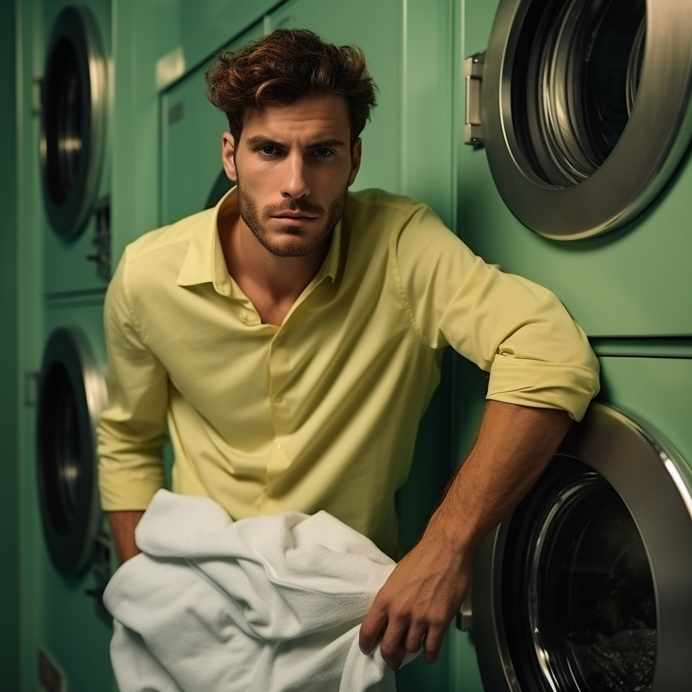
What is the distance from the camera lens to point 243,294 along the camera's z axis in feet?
4.25

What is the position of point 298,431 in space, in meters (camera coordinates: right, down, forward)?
(-0.08, 0.14, 1.29)

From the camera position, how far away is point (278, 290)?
4.40ft

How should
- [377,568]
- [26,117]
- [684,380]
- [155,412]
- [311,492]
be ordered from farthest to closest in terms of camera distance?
1. [26,117]
2. [155,412]
3. [311,492]
4. [377,568]
5. [684,380]

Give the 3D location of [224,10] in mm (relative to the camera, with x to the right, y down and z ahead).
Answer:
(-281, -774, 1797)

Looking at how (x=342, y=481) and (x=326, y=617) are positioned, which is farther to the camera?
(x=342, y=481)

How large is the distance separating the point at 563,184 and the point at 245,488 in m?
0.72

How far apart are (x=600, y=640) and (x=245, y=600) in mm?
494

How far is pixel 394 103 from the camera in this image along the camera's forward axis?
1279 mm

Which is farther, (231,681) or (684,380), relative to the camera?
(231,681)

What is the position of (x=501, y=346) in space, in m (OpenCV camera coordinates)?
(0.20, 0.00, 1.02)

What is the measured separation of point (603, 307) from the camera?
0.98 metres

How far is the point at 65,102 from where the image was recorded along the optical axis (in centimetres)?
258

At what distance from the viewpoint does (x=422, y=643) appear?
106cm

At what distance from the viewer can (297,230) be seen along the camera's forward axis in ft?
3.85

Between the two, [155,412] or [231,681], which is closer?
[231,681]

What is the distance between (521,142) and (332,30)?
51 cm

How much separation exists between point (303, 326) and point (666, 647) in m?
0.69

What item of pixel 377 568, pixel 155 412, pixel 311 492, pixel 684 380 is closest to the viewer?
pixel 684 380

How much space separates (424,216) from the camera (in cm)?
118

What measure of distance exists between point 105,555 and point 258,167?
55.0 inches

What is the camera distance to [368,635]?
100cm

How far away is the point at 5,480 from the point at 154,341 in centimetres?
173
